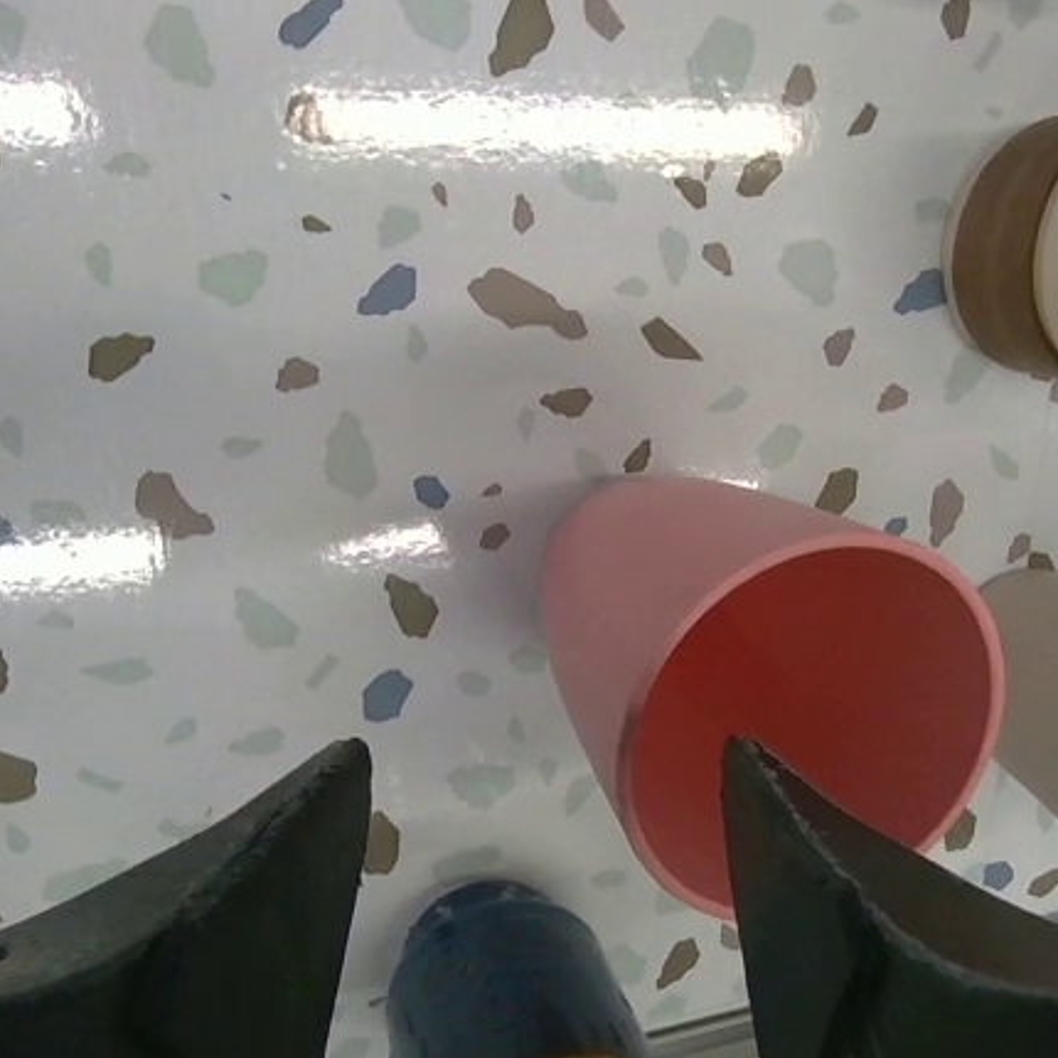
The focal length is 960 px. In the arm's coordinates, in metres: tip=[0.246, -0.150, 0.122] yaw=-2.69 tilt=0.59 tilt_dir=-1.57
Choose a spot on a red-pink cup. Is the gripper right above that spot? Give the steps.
Red-pink cup: at (808, 685)
Going straight down, the gripper lands at: (441, 558)
Gap right in the picture: about 0.076 m
Gap up in the picture: about -0.020 m
Picture right, in the arm's axes = (cos(yaw), sin(yaw)) = (cos(-2.69), sin(-2.69)) = (-0.900, -0.436)
Picture up, in the arm's axes = (-sin(yaw), cos(yaw)) = (0.436, -0.900)
Move = gap right * picture right + gap up * picture up = 0.076 * (-0.900, -0.436) + (-0.020) * (0.436, -0.900) = (-0.077, -0.015) m
Target = tip + move = (0.246, -0.150) + (-0.077, -0.015) = (0.169, -0.165) m
Length of the move = sqrt((-0.077)^2 + (-0.015)^2) = 0.078 m
Lined up (within 0.02 m)? 0.078 >= 0.02, so no
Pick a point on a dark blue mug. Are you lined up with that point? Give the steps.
Dark blue mug: at (515, 1051)
Going straight down, the gripper lands at: (441, 558)
Gap right in the picture: about 0.002 m
Gap up in the picture: about -0.097 m
Picture right, in the arm's axes = (cos(yaw), sin(yaw)) = (cos(-2.69), sin(-2.69)) = (-0.900, -0.436)
Picture up, in the arm's axes = (-sin(yaw), cos(yaw)) = (0.436, -0.900)
Move = gap right * picture right + gap up * picture up = 0.002 * (-0.900, -0.436) + (-0.097) * (0.436, -0.900) = (-0.044, 0.086) m
Target = tip + move = (0.246, -0.150) + (-0.044, 0.086) = (0.202, -0.064) m
Length of the move = sqrt((-0.044)^2 + 0.086^2) = 0.097 m
Lined up (within 0.02 m)? 0.097 >= 0.02, so no
